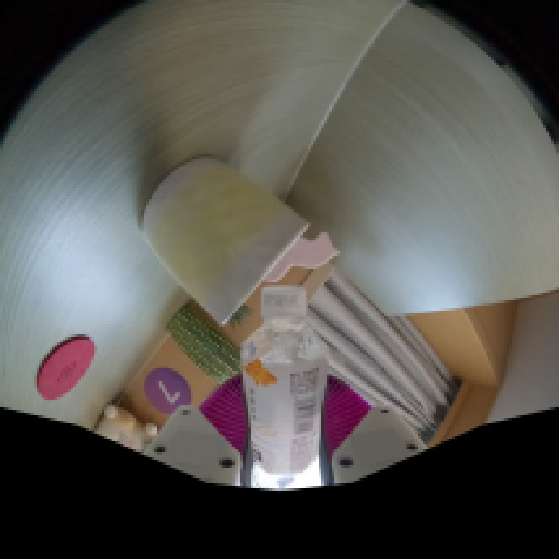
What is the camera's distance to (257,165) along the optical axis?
229mm

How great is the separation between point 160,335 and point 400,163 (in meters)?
0.50

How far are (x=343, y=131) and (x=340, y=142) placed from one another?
20 millimetres

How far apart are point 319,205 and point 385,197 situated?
150mm

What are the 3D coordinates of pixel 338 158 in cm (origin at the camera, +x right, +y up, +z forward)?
(8.9, 18.5, 30.4)

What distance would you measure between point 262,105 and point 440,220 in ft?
0.88

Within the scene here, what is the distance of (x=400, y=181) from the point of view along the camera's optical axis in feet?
0.85

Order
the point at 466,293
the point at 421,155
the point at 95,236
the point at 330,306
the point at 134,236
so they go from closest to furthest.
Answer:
1. the point at 95,236
2. the point at 134,236
3. the point at 421,155
4. the point at 466,293
5. the point at 330,306

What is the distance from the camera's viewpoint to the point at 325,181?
36.6 cm

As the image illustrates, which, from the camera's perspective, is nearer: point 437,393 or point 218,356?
point 218,356

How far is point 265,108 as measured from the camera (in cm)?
14.1

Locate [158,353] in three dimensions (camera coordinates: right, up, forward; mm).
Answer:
(-275, -167, 445)

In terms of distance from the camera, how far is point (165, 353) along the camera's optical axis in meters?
0.45

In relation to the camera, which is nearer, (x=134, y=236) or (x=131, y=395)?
(x=134, y=236)

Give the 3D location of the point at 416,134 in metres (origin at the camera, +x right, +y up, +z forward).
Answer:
(0.157, 0.168, 0.184)

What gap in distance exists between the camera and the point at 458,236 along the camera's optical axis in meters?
0.24

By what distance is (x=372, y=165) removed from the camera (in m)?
0.27

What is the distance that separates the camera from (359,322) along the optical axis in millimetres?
811

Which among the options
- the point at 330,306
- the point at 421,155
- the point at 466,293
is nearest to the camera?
the point at 421,155

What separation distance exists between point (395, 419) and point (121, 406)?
1.927 feet

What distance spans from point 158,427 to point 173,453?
515 mm

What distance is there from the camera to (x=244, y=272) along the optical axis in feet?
0.38
